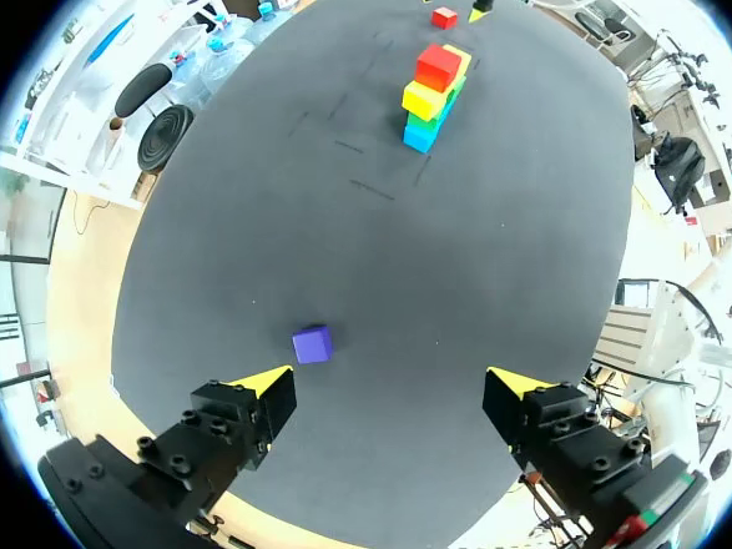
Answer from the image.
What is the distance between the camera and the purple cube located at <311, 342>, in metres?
Around 0.241 metres.
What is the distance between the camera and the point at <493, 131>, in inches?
Somewhere near 10.6 inches.
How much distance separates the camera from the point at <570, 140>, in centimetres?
I'd estimate 26.3 centimetres.
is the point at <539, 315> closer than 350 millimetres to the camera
yes
